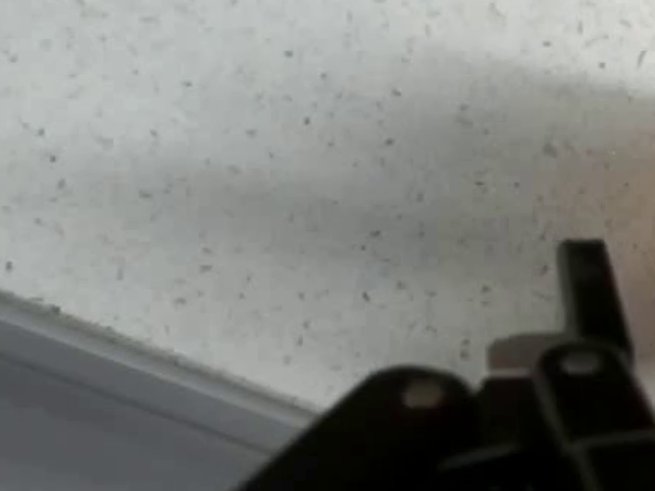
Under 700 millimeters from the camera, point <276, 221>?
yep
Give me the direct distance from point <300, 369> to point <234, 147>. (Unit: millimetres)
about 60 millimeters
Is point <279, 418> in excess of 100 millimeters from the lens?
yep
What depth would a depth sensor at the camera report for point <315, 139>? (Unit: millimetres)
about 273 millimeters
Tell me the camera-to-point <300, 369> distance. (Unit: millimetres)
about 288 millimeters
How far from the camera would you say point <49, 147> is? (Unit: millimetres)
about 282 millimeters
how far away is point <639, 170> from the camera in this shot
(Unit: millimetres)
about 263 millimeters
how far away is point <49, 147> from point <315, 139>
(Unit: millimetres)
about 65 millimeters
